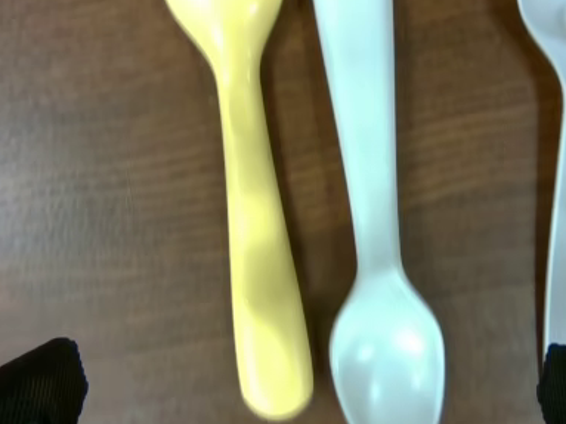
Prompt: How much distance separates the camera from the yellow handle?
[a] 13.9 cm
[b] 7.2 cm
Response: [a]

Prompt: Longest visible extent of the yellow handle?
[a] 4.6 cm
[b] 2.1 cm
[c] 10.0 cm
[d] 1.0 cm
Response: [c]

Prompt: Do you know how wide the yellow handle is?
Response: 1.7 cm

